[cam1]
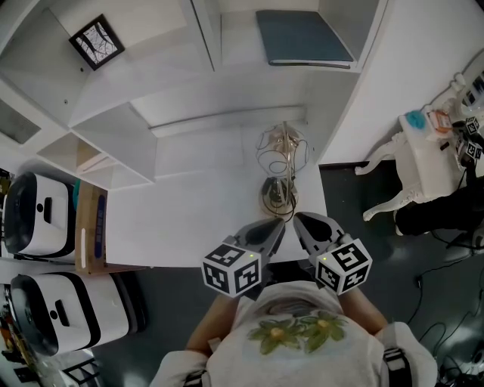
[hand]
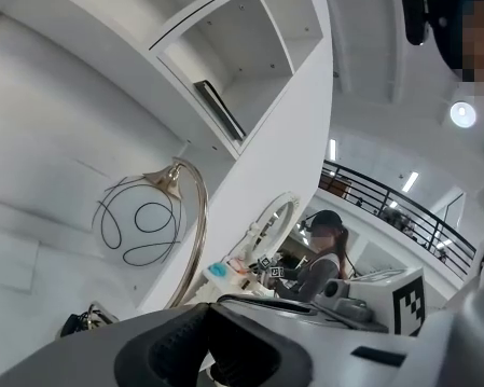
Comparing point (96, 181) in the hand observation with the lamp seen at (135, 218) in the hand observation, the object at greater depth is point (96, 181) in the hand observation.
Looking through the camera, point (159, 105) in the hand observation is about 13 inches away.
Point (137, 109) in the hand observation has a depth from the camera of 16 inches.
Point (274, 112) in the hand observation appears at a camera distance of 18 inches.
